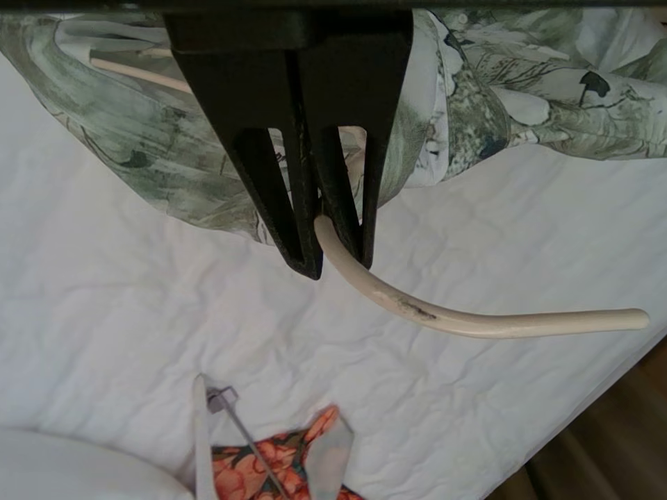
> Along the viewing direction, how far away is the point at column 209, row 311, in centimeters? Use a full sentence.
The camera is separated from the point at column 209, row 311 by 71.3 centimeters.
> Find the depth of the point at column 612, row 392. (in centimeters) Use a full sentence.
The range from the camera to the point at column 612, row 392 is 155.0 centimeters.
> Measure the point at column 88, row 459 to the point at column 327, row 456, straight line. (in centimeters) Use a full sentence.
The vector from the point at column 88, row 459 to the point at column 327, row 456 has a length of 40.0 centimeters.
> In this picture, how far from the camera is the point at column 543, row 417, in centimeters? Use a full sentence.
From the viewpoint of this photo, the point at column 543, row 417 is 87.5 centimeters away.
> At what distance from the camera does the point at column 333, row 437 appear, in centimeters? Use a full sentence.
The distance between the camera and the point at column 333, row 437 comes out to 81.6 centimeters.
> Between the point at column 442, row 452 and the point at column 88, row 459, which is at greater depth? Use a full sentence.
For the point at column 442, row 452 versus the point at column 88, row 459, the deeper object is the point at column 442, row 452.
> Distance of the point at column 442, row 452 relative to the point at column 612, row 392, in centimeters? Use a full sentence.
The actual distance between the point at column 612, row 392 and the point at column 442, row 452 is close to 104.9 centimeters.
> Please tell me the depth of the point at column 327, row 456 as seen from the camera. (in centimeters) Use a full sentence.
Seen from the camera, the point at column 327, row 456 lies at a depth of 82.4 centimeters.
